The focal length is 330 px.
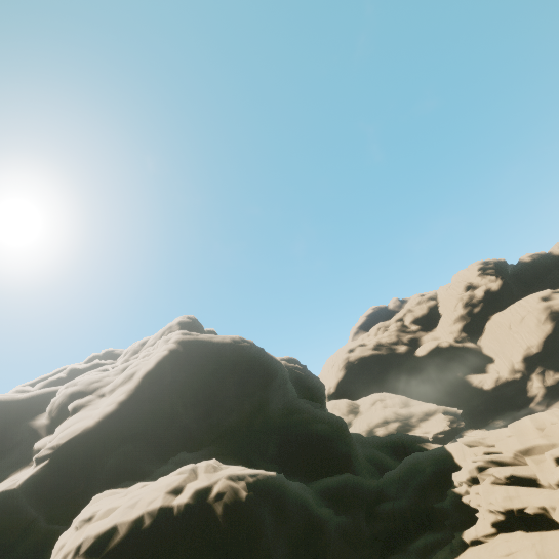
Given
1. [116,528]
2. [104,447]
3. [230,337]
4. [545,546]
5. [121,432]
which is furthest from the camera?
[230,337]

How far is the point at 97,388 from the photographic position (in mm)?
28531

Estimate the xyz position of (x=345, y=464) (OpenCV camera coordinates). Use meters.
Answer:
(4.62, 13.28, 22.52)

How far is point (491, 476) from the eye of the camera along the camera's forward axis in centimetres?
1254

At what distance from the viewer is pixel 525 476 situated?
11645 millimetres

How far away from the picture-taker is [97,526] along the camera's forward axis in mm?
11536

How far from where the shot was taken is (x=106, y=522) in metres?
11.6

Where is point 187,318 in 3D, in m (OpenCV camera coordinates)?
(-13.35, 6.14, 47.01)

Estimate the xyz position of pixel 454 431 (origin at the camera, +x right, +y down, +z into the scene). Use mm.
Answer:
(35086, 31108, 64376)

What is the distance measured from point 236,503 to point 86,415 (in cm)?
1648

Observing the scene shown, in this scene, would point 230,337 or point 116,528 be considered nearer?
point 116,528

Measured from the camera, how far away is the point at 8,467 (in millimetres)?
22515

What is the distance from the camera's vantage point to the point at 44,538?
50.6 ft

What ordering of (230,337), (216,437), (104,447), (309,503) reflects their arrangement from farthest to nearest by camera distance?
(230,337) > (216,437) > (104,447) > (309,503)

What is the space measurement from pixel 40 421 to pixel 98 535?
21068 millimetres

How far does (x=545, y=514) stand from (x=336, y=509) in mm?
10414

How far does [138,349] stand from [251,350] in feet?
61.2

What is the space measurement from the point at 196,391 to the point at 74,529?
46.7 feet

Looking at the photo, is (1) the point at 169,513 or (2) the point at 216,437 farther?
(2) the point at 216,437

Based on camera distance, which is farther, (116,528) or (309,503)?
(309,503)

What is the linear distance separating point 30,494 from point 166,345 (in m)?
16.1

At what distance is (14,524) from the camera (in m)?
16.2

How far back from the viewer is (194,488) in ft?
40.6
